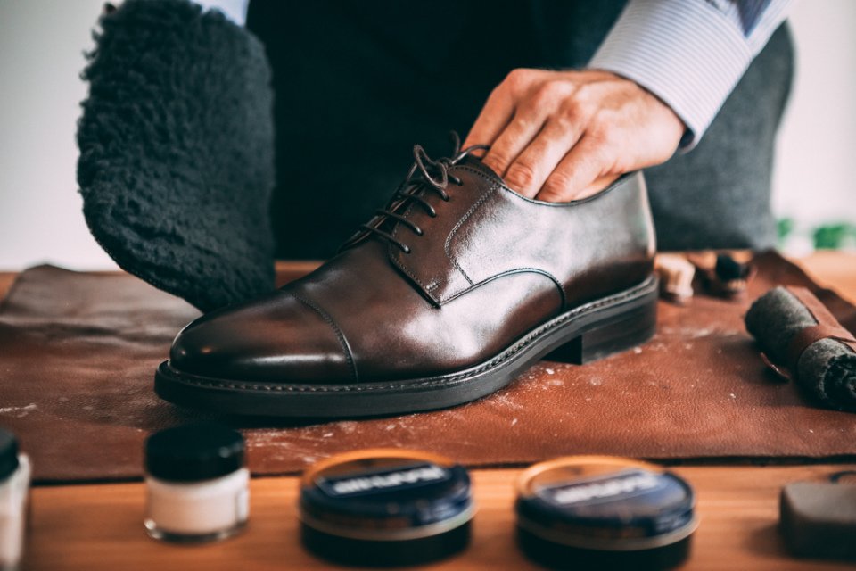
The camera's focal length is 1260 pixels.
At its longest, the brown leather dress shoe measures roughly 30 centimeters.
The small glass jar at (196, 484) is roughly 4 centimeters across.
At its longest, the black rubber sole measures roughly 27 centimeters.
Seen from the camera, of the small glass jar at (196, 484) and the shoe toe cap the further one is the shoe toe cap.
